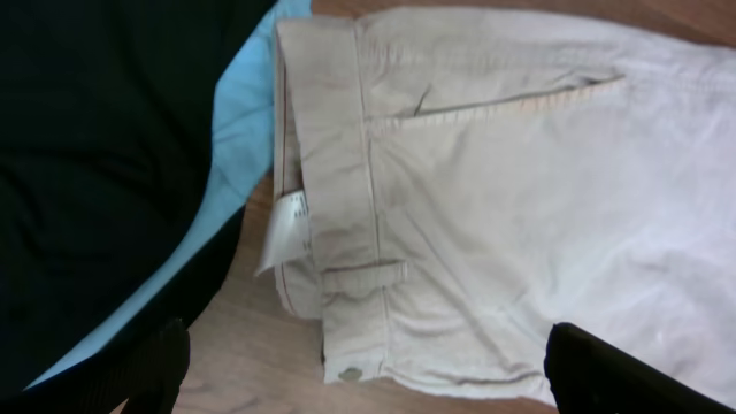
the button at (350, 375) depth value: 11 inches
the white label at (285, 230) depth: 10 inches
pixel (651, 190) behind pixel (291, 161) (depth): 2 inches
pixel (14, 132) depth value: 8 inches
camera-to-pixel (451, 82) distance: 10 inches
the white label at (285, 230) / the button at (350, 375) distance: 5 inches
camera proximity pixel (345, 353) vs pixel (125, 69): pixel (125, 69)
